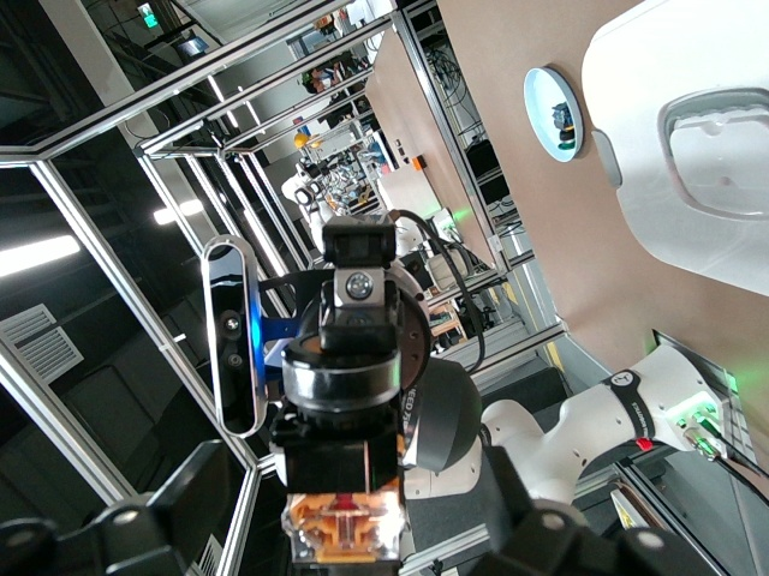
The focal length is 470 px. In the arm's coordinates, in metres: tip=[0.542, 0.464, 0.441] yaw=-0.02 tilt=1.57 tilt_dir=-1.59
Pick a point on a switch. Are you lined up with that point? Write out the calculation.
Switch: at (343, 528)
Spot straight below the gripper: (404, 436)
Gap right in the image ≈ 0.013 m, ignoring height (the point only appears left of the landing spot because of the viewpoint)
Gap up in the image ≈ 0.016 m, ignoring height (the point only appears below the landing spot because of the viewpoint)
Image right, in the arm's axes = (cos(yaw), sin(yaw)) = (cos(-0.02), sin(-0.02)) = (1.000, -0.020)
Image up, in the arm's axes = (-sin(yaw), cos(yaw)) = (0.020, 1.000)
Move = gap right · image right + gap up · image up = 0.013 · (1.000, -0.020) + 0.016 · (0.020, 1.000) = (0.013, 0.016) m
New position = tip + move = (0.542, 0.464) + (0.013, 0.016) = (0.555, 0.480) m
Length of the move = √(0.013² + 0.016²) = 0.021 m
Lined up (within 0.02 m)? 0.021 ≥ 0.02, so no
